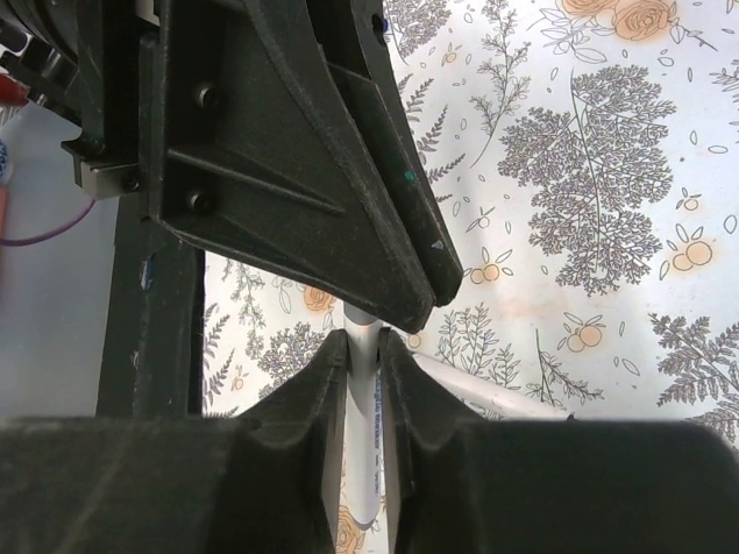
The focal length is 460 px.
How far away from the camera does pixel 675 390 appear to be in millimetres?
195

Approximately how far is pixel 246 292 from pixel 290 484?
312 millimetres

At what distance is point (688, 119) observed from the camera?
0.741 ft

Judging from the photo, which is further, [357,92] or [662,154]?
[662,154]

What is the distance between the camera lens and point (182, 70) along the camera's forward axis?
4.26 inches

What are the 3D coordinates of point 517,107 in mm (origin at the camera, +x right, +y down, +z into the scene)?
(90, -103, 278)

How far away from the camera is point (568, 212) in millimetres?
243

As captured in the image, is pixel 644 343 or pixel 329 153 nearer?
pixel 329 153

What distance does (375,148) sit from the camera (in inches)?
4.94

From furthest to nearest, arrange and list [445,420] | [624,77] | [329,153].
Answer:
[624,77] > [329,153] > [445,420]

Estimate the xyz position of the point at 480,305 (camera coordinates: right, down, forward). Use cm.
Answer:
(6.1, 1.6, 25.2)

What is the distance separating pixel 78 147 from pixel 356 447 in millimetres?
125

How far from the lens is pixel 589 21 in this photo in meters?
0.270

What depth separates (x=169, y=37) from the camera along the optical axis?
10.2 cm

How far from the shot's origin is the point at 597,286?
0.734 ft

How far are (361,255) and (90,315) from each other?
449 mm

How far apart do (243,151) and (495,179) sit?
0.185 meters

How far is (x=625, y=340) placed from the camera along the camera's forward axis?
0.210 meters

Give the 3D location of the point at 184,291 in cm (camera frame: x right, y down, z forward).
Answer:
(-15.9, 1.3, 39.2)

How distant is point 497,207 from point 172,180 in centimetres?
19.1

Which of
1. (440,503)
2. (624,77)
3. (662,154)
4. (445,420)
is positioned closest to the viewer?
(440,503)

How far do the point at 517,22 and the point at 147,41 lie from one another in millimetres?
264

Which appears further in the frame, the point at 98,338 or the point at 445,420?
the point at 98,338
